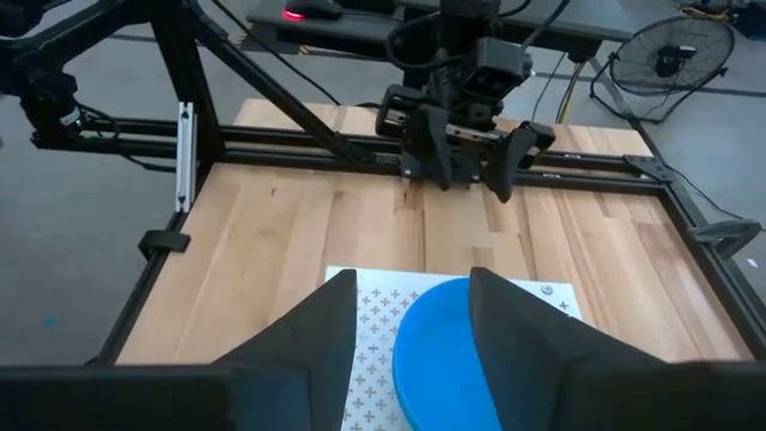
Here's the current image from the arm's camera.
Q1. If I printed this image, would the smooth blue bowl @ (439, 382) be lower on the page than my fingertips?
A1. Yes.

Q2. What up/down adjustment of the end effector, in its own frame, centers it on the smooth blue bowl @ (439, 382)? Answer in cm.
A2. Down: 14.2 cm.

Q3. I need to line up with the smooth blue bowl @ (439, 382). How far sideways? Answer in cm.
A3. Right: 3.0 cm.

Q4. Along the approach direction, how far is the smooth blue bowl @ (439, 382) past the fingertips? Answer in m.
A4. 0.112 m.

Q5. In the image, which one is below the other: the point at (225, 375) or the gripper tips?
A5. The point at (225, 375).

